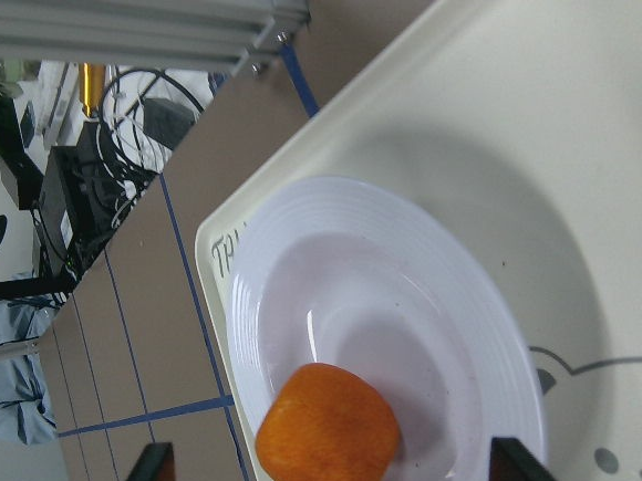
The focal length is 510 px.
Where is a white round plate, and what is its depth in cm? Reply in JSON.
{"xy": [350, 279], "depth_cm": 31.2}
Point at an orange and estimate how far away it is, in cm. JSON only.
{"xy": [328, 437], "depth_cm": 26.6}
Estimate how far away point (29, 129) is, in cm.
127.8
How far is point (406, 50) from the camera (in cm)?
25.0
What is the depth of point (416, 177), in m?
0.26
